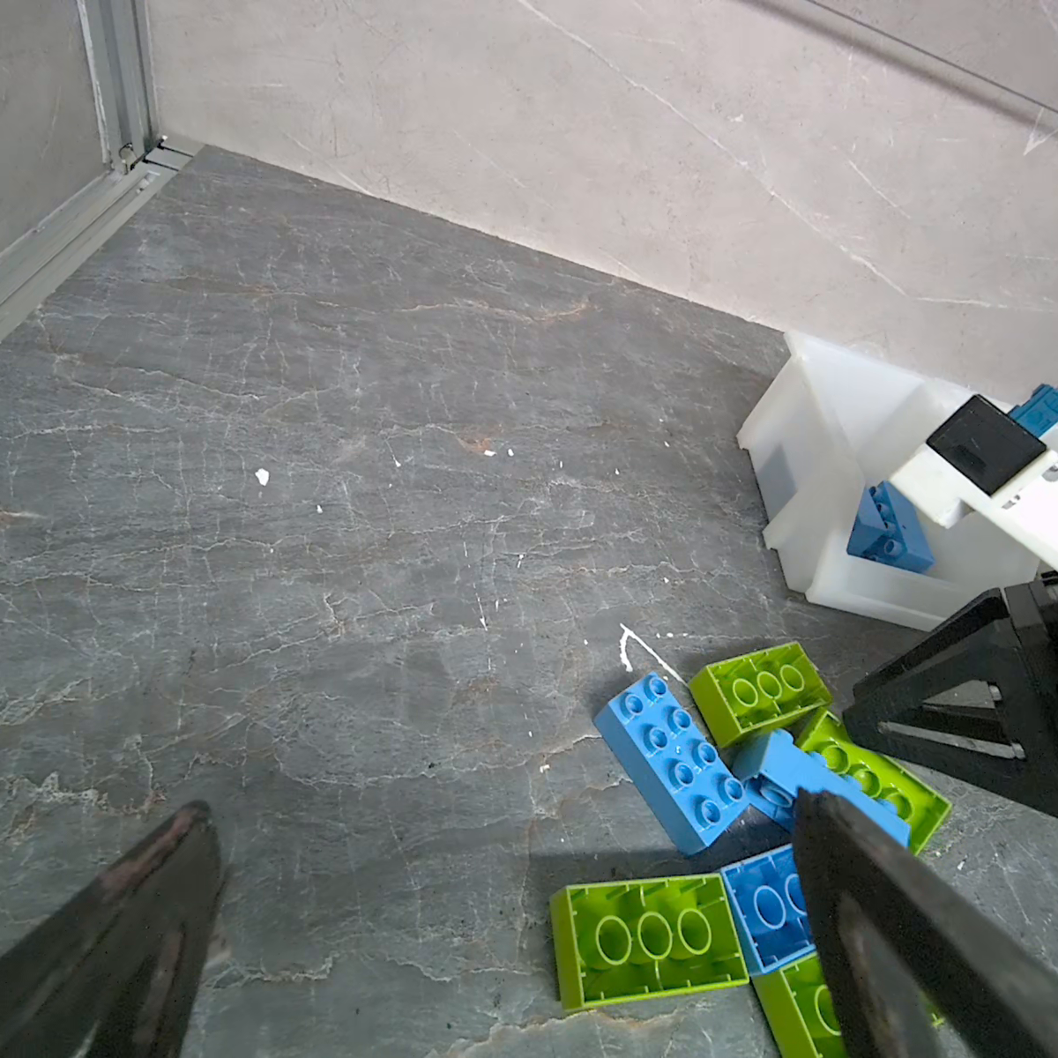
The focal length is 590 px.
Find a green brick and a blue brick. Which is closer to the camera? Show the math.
Green brick: at (643, 938), depth ≈ 21.5 cm
Blue brick: at (689, 787), depth ≈ 24.7 cm
Compare the depths: 21.5 < 24.7
Closer to the camera: green brick
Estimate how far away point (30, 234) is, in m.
0.438
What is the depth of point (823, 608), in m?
0.366
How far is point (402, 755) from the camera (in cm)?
24.1
